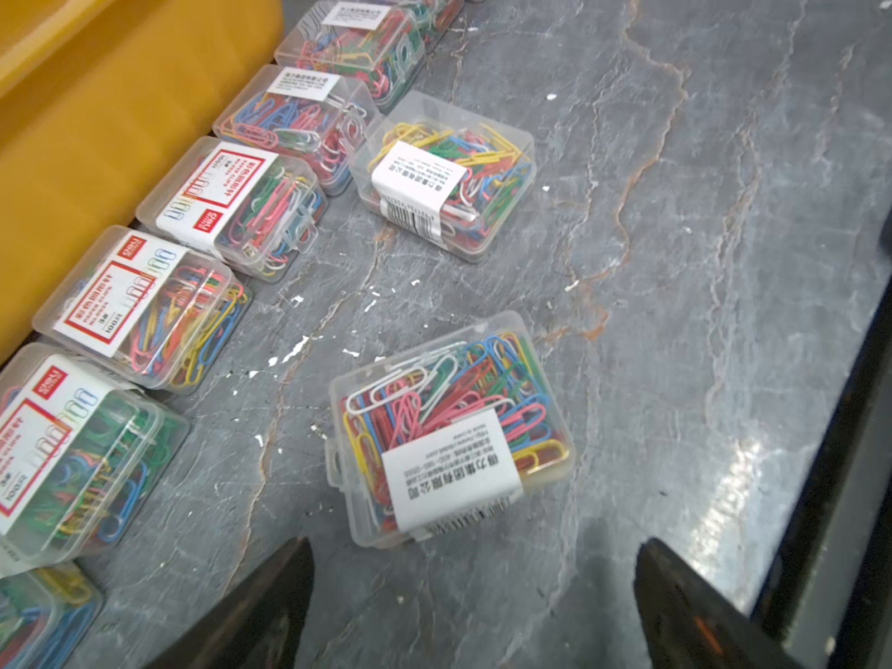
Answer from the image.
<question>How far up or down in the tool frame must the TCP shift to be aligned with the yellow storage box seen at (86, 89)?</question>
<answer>The gripper should go 105 mm up.</answer>
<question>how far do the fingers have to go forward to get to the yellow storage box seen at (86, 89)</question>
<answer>Approximately 122 mm.</answer>
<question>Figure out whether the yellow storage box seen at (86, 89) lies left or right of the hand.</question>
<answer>Left, no doubt.</answer>
